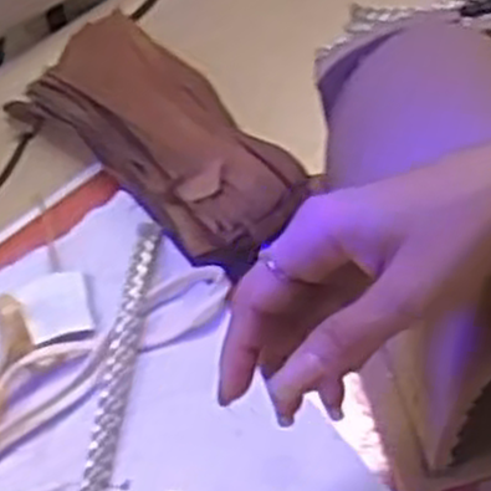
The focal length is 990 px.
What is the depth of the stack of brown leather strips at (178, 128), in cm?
58.1
